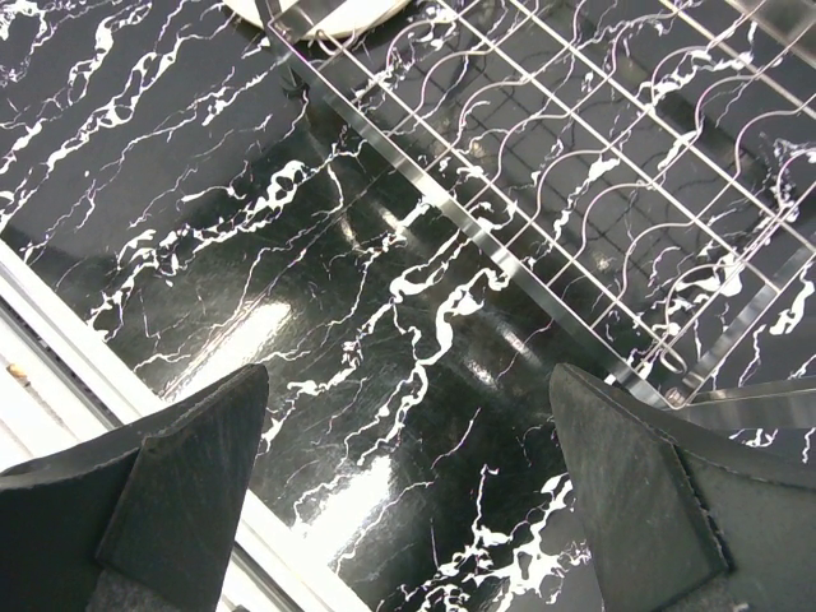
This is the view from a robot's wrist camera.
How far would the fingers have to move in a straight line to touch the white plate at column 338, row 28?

0.375m

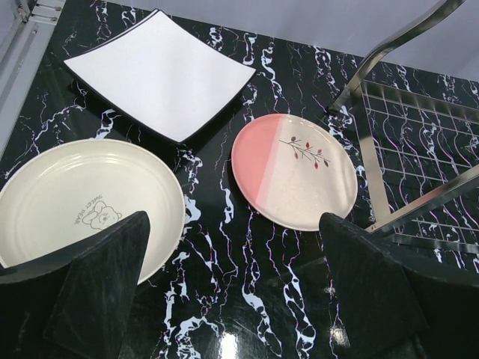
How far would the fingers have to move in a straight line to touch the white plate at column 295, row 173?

0.320m

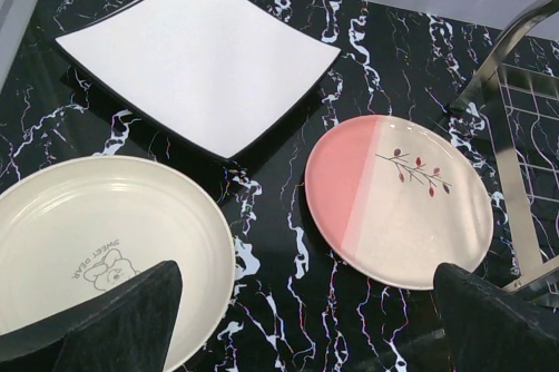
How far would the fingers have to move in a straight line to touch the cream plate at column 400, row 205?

0.320m

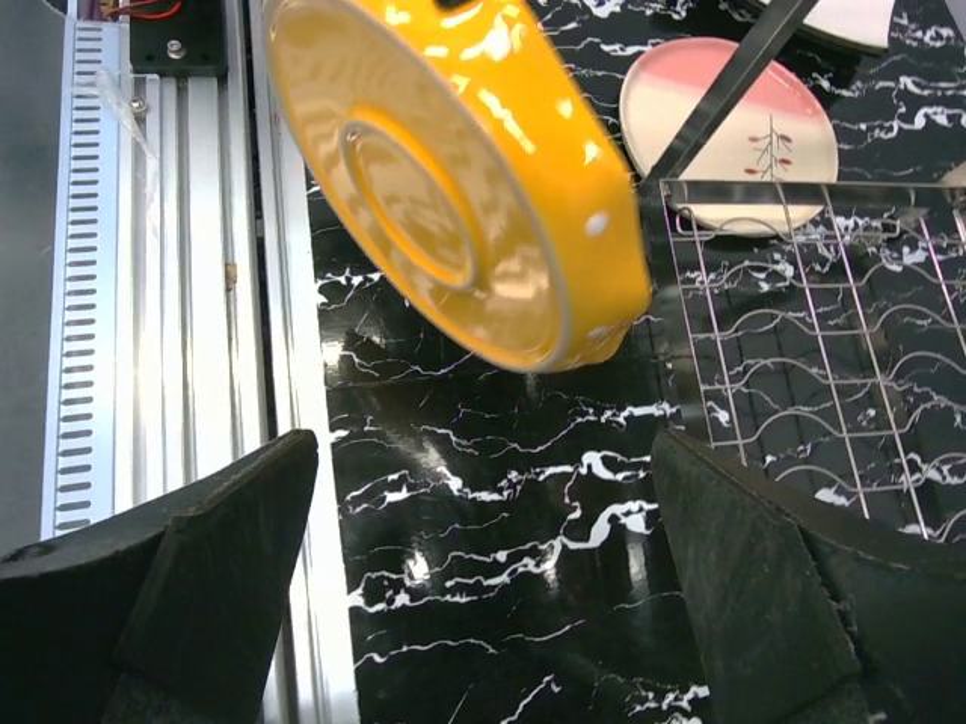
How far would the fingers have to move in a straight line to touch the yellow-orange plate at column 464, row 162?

0.091m

